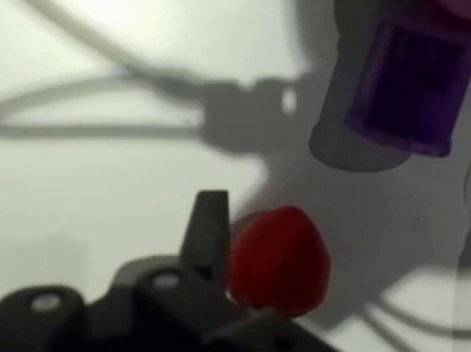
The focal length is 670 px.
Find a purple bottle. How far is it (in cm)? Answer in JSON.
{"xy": [426, 45], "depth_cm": 26.1}
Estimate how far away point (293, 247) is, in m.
0.279
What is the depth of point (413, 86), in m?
0.265
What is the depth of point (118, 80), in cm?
29.0
